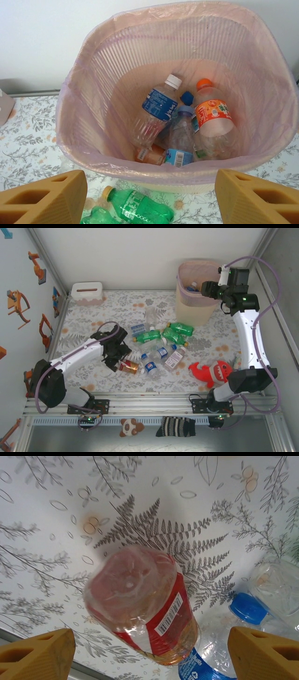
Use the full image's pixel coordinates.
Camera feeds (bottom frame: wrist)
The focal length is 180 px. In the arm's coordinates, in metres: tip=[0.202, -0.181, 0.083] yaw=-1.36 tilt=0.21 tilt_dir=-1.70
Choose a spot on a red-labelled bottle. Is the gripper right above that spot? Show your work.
Red-labelled bottle: pixel (145, 605)
Spot straight below the gripper: (150, 633)
Gap right in the image: about 0.000 m
Gap up in the image: about 0.012 m
Image right, in the arm's axes = (cos(yaw), sin(yaw)) = (cos(-1.36), sin(-1.36)) = (0.209, -0.978)
Image up, in the arm's axes = (-sin(yaw), cos(yaw)) = (0.978, 0.209)
Move = gap right * image right + gap up * image up = 0.000 * (0.209, -0.978) + 0.012 * (0.978, 0.209) = (0.012, 0.003) m
Target = tip + move = (0.202, -0.181) + (0.012, 0.003) = (0.214, -0.178) m
Distance to move = sqrt(0.012^2 + 0.003^2) = 0.012 m
Lined up (within 0.02 m)? 0.012 < 0.02, so yes
